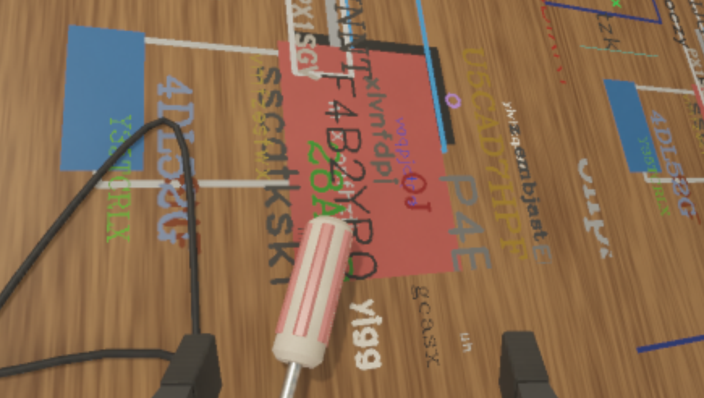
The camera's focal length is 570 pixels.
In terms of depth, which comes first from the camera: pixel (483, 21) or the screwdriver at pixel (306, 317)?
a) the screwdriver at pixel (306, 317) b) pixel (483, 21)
a
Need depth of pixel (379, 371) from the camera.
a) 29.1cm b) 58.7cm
a
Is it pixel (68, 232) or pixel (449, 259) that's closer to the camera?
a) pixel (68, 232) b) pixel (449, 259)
a
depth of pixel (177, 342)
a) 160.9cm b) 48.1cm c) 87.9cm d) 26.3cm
d
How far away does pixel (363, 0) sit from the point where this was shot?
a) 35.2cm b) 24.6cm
a
